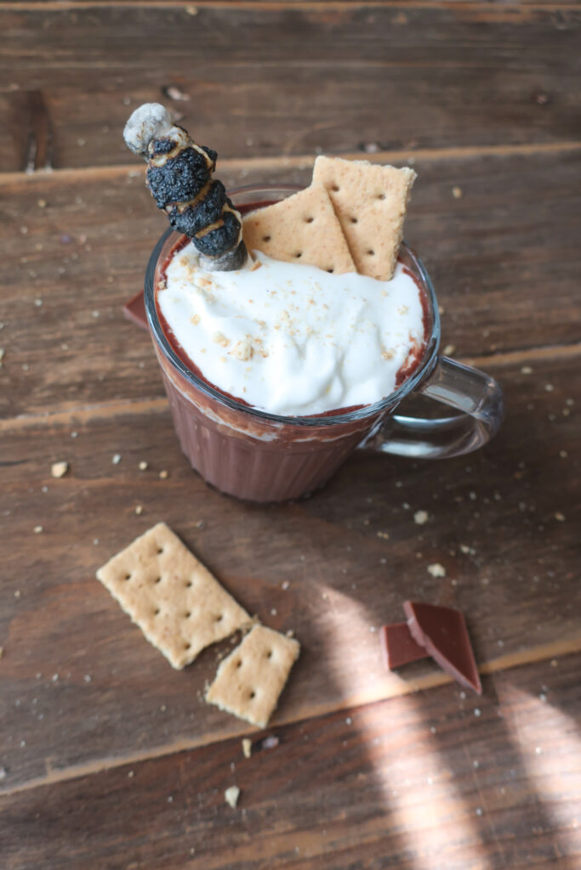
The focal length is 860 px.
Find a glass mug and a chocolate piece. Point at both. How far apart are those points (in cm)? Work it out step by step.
Glass mug: at (315, 438), depth ≈ 27.0 cm
Chocolate piece: at (444, 641), depth ≈ 32.1 cm
Gap in the image plane ≈ 9.0 cm
Depth gap = 32.1 - 27.0 = 5.1 cm
Total distance = sqrt(gap in the image plane^2 + depth gap^2) = sqrt(9.0^2 + 5.1^2) = 10.3 cm
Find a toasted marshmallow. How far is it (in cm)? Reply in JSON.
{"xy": [146, 127], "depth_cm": 24.3}
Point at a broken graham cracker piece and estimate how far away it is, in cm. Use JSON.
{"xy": [172, 596], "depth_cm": 31.9}
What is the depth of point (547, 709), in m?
0.325
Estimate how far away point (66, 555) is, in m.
0.320
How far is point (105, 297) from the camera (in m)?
0.357
